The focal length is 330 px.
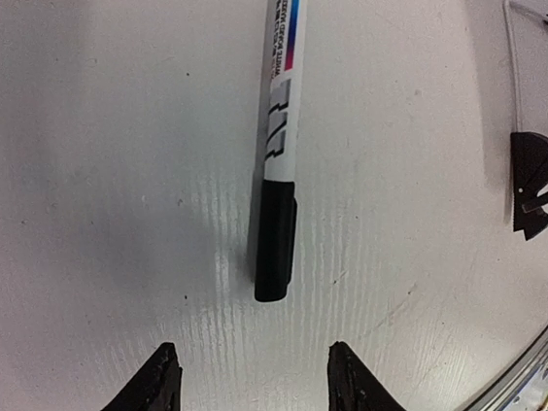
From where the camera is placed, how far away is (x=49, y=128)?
0.081 m

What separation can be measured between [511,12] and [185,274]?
273mm

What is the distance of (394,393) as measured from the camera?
0.184 metres

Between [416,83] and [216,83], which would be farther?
[416,83]

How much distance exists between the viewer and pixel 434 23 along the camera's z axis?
137 millimetres

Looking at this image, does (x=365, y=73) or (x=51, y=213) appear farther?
(x=365, y=73)

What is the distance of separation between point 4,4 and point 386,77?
14.7 centimetres

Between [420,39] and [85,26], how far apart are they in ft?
0.465

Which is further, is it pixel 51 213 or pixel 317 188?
pixel 317 188

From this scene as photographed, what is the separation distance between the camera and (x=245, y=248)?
116 mm

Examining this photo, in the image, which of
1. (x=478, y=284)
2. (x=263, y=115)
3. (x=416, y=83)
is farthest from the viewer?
(x=478, y=284)

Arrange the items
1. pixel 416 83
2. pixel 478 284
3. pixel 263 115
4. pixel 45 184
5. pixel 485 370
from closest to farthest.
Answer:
1. pixel 45 184
2. pixel 263 115
3. pixel 416 83
4. pixel 478 284
5. pixel 485 370

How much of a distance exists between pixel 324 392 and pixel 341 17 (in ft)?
0.573

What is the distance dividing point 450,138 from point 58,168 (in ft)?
0.571

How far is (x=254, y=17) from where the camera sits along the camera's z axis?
100 mm

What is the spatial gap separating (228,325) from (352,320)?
61 millimetres

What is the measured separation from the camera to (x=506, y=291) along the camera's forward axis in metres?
0.231

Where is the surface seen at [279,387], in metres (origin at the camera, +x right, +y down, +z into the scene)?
(0.003, 0.085, 0.139)

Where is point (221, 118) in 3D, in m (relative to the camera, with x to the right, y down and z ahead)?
(-0.017, -0.028, 0.104)

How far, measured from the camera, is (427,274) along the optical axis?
167 millimetres

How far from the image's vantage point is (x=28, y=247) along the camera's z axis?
0.084m

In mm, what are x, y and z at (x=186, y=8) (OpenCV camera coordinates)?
(-28, -63, 90)

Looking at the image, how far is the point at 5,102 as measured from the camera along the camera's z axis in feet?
0.239
